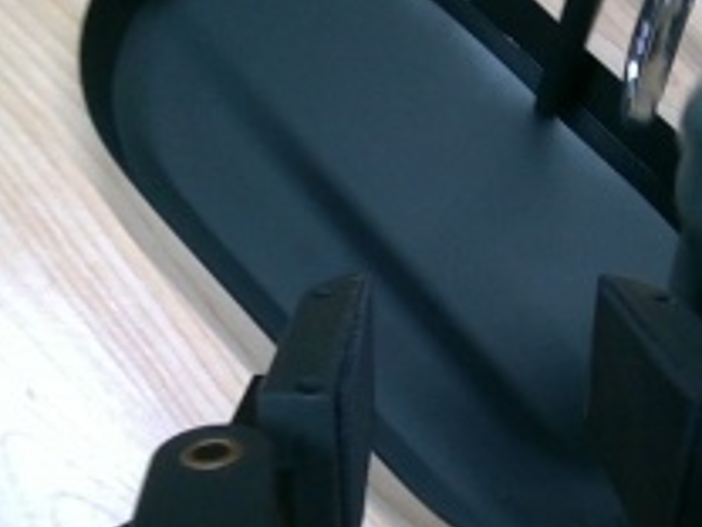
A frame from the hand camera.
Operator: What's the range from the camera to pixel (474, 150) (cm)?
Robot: 28.7
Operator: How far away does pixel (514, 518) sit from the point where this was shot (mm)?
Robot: 247
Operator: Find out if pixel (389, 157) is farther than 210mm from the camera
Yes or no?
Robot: Yes.
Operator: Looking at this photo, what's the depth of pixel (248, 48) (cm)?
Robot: 30.7
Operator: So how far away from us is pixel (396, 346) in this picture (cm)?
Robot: 26.8
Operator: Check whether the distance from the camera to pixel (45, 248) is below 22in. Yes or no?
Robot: Yes.
